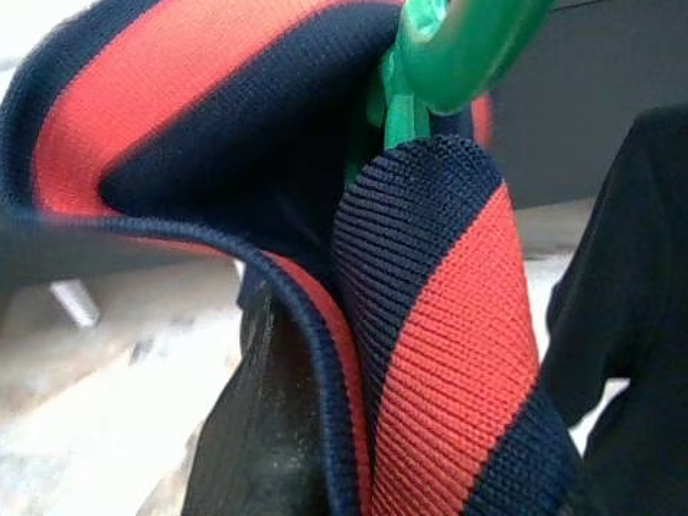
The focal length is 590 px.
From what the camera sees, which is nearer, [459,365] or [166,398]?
[459,365]

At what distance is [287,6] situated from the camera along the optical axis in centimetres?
7.2

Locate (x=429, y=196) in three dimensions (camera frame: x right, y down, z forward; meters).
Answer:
(0.009, -0.007, 0.065)

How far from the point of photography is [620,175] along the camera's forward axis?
31.6 cm

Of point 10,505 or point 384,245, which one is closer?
point 384,245

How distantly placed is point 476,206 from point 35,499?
1069 mm

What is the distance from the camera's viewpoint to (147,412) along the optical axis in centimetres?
100.9

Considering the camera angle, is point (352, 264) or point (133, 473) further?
point (133, 473)

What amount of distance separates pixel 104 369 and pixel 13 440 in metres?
0.189

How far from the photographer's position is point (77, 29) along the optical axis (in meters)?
0.064

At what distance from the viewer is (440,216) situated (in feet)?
0.208

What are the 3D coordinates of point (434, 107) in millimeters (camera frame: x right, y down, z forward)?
(11, -18, 70)

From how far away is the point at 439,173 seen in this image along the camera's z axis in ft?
0.218

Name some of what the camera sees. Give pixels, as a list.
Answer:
- green hanger (481, 7)

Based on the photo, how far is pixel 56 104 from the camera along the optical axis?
0.066 metres

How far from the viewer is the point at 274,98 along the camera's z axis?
0.077 metres
